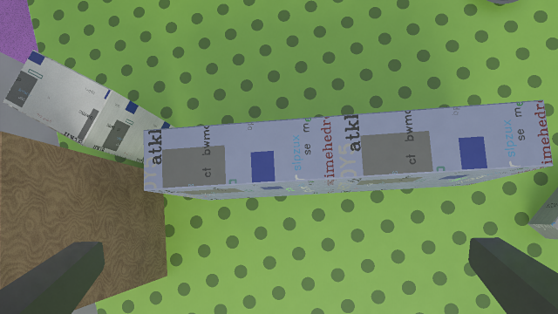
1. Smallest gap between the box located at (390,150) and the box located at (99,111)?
0.040 m
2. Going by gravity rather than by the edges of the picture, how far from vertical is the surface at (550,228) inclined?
1 degree
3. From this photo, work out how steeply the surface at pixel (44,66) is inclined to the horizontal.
0 degrees
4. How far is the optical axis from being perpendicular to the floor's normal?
80 degrees
